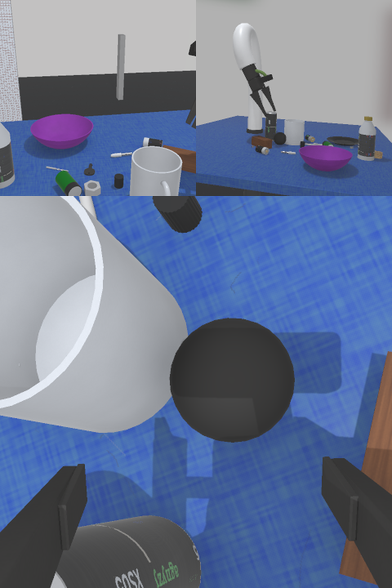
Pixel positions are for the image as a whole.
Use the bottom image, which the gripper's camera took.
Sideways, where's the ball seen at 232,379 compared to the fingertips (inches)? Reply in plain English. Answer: Centering the tool tip on the ball seen at 232,379 calls for a sideways translation of 0.6 in to the right.
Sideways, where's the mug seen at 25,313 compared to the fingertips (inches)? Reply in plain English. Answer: Centering the tool tip on the mug seen at 25,313 calls for a sideways translation of 3.5 in to the left.
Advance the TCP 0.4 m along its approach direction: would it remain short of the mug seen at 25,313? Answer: No.
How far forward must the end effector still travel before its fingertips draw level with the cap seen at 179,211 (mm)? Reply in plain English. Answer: The cap seen at 179,211 lies ahead of the gripper tips, along the gripper axis, by 163 mm.
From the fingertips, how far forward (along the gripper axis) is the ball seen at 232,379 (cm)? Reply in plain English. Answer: Counting only the direction the gripper points, the ball seen at 232,379 is ahead of the jaw tips by 8.8 cm.
